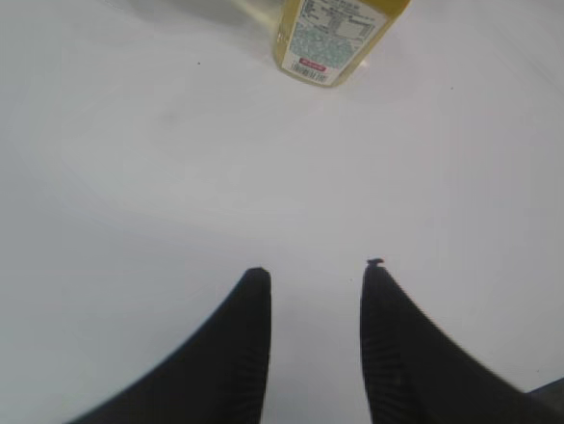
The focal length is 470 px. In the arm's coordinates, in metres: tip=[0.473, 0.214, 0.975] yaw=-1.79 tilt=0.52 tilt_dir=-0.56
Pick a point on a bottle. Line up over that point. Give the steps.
Bottle: pixel (343, 4)
Where the gripper would land: (254, 257)
Gap right in the picture ≈ 0.029 m
Gap up in the picture ≈ 0.126 m
Picture right, in the arm's axes = (cos(yaw), sin(yaw)) = (cos(-1.79), sin(-1.79)) = (-0.217, -0.976)
Picture up, in the arm's axes = (-sin(yaw), cos(yaw)) = (0.976, -0.217)
Move = gap right × picture right + gap up × picture up = 0.029 × (-0.217, -0.976) + 0.126 × (0.976, -0.217) = (0.117, -0.056) m
New position = tip + move = (0.473, 0.214) + (0.117, -0.056) = (0.590, 0.158) m
Distance to move = √(0.117² + (-0.056)²) = 0.130 m
Already lined up (within 0.02 m)? 0.130 ≥ 0.02, so no
